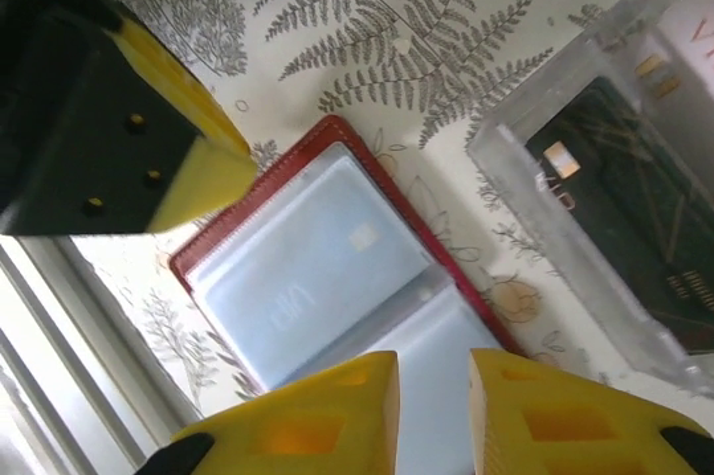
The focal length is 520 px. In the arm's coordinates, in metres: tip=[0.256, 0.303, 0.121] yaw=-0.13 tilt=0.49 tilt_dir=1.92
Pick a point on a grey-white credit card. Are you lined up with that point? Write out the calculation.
Grey-white credit card: at (285, 283)
Going straight down, the gripper lands at: (497, 269)
Offset right in the image ~ -0.086 m
Offset up in the image ~ -0.007 m
Image right, in the arm's axes = (cos(yaw), sin(yaw)) = (cos(-0.13), sin(-0.13)) = (0.992, -0.130)
Image up, in the arm's axes = (-sin(yaw), cos(yaw)) = (0.130, 0.992)
Move = offset right * image right + offset up * image up = -0.086 * (0.992, -0.130) + (-0.007) * (0.130, 0.992) = (-0.086, 0.004) m
New position = tip + move = (0.256, 0.303) + (-0.086, 0.004) = (0.170, 0.307) m
Length of the move = sqrt((-0.086)**2 + 0.004**2) = 0.086 m
Lined up (within 0.02 m)? 0.086 >= 0.02, so no
